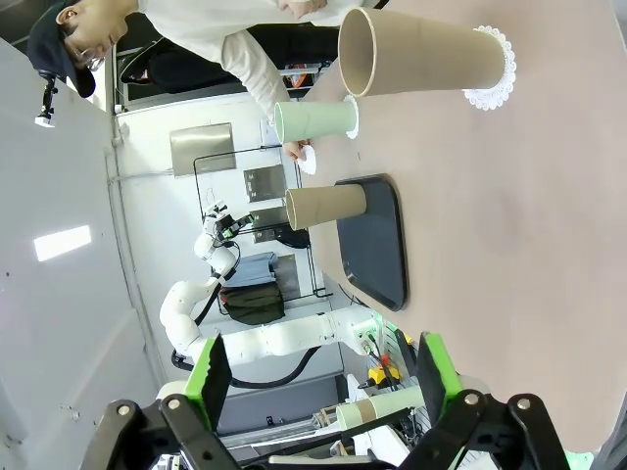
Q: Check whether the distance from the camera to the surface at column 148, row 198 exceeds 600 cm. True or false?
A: false
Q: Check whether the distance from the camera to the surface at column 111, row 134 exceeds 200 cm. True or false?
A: true
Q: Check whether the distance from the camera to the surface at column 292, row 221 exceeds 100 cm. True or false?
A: false
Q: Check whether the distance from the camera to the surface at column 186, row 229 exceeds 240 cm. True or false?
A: true
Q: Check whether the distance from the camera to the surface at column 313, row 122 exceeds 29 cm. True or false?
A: true
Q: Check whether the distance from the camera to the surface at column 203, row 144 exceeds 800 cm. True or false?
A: false
